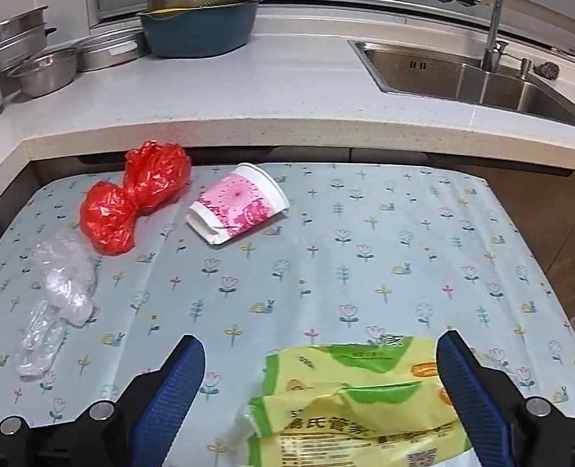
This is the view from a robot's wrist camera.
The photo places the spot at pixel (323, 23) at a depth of 83 cm.
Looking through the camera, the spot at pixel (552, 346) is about 25 cm away.
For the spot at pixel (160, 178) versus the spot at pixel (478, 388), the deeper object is the spot at pixel (160, 178).
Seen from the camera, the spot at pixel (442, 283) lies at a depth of 31 cm.
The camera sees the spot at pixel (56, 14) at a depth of 75 cm.
